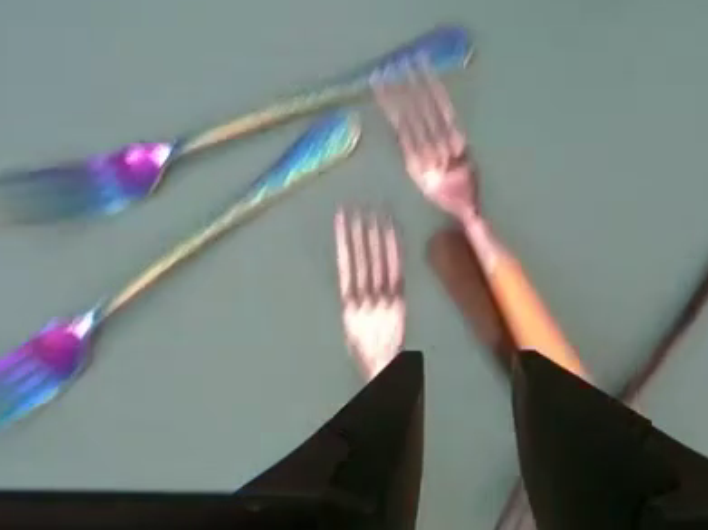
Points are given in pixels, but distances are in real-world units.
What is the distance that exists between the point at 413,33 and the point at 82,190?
15.7cm

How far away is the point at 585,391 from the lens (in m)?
0.083

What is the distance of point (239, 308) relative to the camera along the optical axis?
0.243 meters

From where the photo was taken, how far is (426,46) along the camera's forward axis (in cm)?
25.0

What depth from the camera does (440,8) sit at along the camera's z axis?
0.253m

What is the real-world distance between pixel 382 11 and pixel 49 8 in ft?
0.495

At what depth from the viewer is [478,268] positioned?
229mm

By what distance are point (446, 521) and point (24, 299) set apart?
19.4 cm

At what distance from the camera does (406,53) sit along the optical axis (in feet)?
0.824

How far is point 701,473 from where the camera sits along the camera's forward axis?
0.193ft

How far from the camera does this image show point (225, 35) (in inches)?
10.40

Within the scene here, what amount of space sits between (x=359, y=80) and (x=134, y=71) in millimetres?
99

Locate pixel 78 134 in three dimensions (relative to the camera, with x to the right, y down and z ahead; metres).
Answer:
(-0.118, -0.056, 0.266)

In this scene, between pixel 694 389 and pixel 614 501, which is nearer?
pixel 614 501

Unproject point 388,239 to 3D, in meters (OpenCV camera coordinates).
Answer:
(0.015, -0.010, 0.238)

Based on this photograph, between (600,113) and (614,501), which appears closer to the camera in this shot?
(614,501)

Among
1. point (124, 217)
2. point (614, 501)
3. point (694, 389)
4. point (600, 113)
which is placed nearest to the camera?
point (614, 501)

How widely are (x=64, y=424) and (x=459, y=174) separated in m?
0.189

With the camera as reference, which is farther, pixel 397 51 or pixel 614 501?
pixel 397 51

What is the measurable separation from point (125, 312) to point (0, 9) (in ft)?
0.504

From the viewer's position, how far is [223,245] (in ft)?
0.815

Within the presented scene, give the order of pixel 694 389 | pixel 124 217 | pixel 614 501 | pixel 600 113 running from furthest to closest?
pixel 124 217
pixel 600 113
pixel 694 389
pixel 614 501

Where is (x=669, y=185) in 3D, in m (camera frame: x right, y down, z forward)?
(0.128, -0.032, 0.226)
